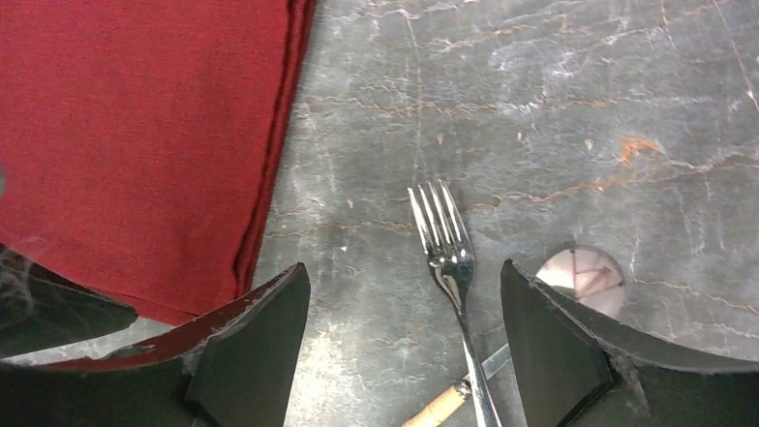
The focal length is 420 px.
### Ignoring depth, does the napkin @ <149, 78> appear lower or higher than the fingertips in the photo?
higher

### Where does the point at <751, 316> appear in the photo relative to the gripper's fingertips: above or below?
below

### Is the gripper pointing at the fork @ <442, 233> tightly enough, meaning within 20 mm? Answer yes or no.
no

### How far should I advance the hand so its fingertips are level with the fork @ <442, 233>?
49 mm

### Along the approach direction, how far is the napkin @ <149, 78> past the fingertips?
143 mm

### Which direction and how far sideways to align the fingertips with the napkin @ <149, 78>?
left by 153 mm

